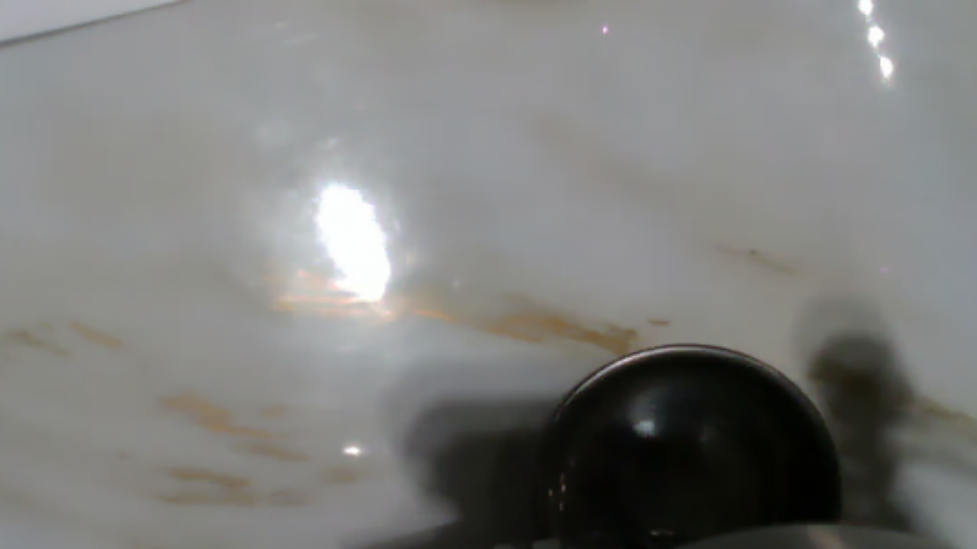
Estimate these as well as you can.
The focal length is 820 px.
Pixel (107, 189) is 0.0 cm above the table.
